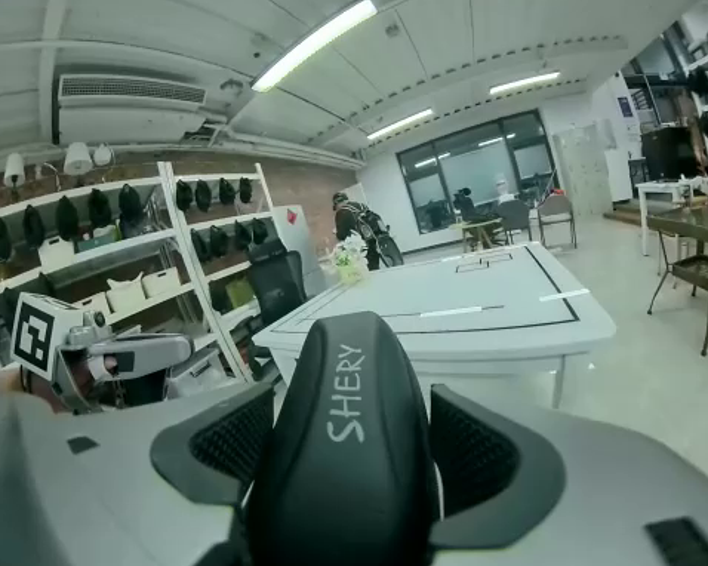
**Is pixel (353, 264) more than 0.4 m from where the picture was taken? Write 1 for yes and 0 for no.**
1

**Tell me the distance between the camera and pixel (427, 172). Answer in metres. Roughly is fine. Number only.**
5.0

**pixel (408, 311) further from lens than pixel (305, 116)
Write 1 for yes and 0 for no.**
0

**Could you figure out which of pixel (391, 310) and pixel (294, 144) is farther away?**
pixel (294, 144)

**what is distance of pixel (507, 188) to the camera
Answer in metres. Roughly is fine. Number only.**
4.0

